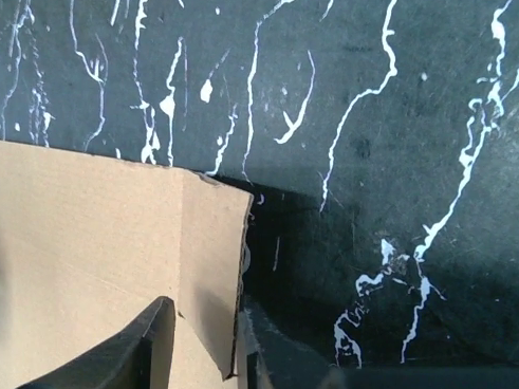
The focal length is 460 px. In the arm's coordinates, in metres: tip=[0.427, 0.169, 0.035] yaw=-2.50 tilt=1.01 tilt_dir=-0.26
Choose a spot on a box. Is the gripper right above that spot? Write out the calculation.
Box: at (95, 233)
Where the gripper would land: (214, 302)
Error right in the picture: about -0.092 m
Error up in the picture: about 0.015 m
Picture right, in the arm's axes = (cos(yaw), sin(yaw)) = (cos(-2.50), sin(-2.50)) = (-0.801, -0.598)
Picture up, in the arm's axes = (-sin(yaw), cos(yaw)) = (0.598, -0.801)
Move = error right * picture right + error up * picture up = -0.092 * (-0.801, -0.598) + 0.015 * (0.598, -0.801) = (0.083, 0.043) m
Goal = tip + move = (0.427, 0.169) + (0.083, 0.043) = (0.510, 0.212) m
Distance to move = sqrt(0.083^2 + 0.043^2) = 0.093 m
Lined up (within 0.02 m)? 0.093 >= 0.02, so no
